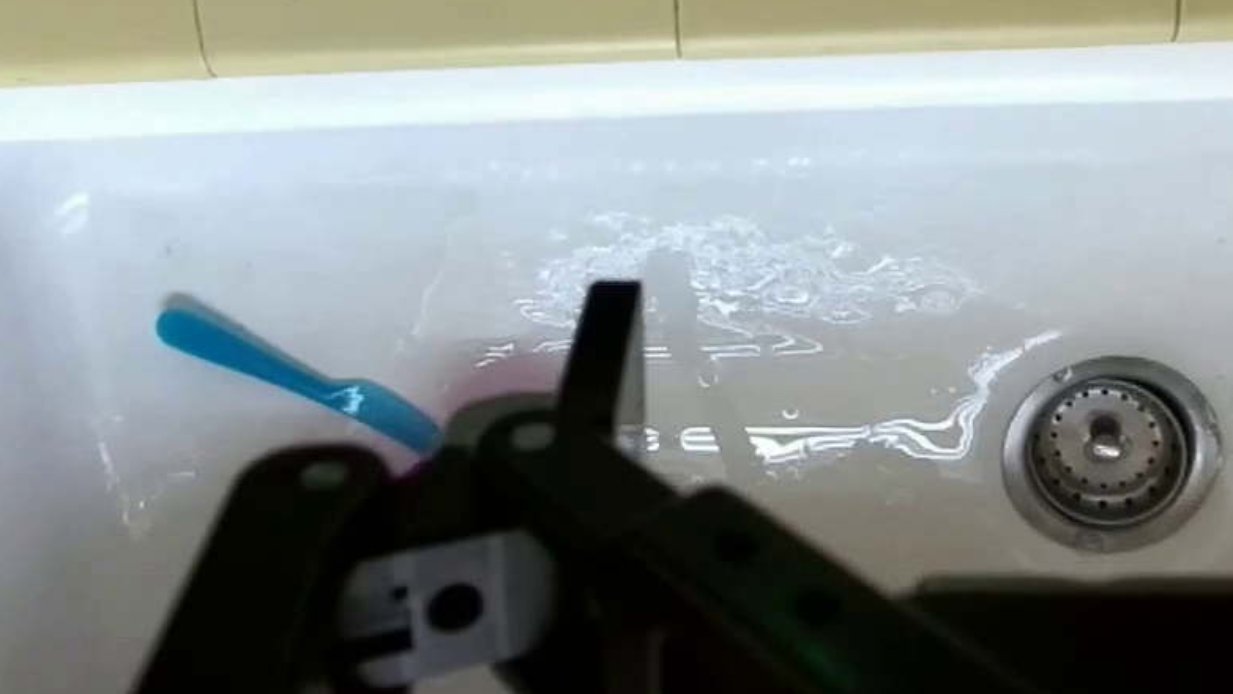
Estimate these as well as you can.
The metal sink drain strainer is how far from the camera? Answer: 607 mm
